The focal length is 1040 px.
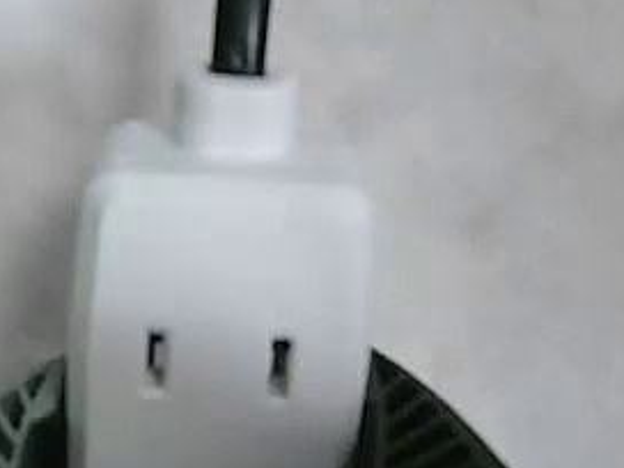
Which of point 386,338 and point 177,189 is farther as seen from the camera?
point 386,338

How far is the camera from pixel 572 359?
0.123 meters

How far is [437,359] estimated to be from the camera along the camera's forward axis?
123 millimetres

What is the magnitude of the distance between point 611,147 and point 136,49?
0.167 ft

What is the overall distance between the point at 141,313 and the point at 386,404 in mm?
27

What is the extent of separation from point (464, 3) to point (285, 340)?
0.128 feet

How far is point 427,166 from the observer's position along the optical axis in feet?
0.378

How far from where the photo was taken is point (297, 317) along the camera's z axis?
99mm

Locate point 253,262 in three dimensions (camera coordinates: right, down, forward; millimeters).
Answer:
(-5, 3, 97)

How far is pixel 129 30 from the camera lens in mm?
110

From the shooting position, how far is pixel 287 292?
0.323 ft

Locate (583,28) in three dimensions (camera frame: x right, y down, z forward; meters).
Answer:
(0.027, -0.021, 0.111)

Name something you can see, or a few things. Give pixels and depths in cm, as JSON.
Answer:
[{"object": "white outlet socket", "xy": [221, 407], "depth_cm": 10.1}]

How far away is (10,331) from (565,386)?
0.209 feet

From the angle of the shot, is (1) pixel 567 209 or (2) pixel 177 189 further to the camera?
(1) pixel 567 209

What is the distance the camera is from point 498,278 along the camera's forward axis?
0.392 feet

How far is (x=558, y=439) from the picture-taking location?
0.126 metres
